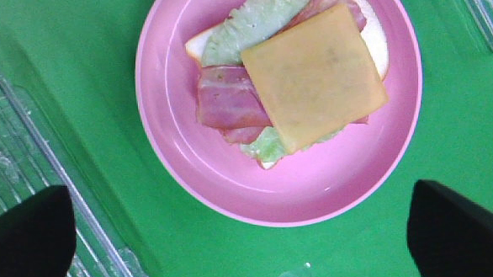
**Question:** Would the sandwich need to move right to be level horizontally with the gripper, the gripper staying put?
**Answer:** No.

**Question:** If the gripper stays put, does the cheese square need to shift left to align with it?
**Answer:** Yes.

**Question:** Which way do you shift the gripper sideways to narrow the gap between it and the plate @ [316, 183]?
**Answer:** right

**Question:** Compared to the plate @ [316, 183], is the cheese square down or up on screen?
**Answer:** up

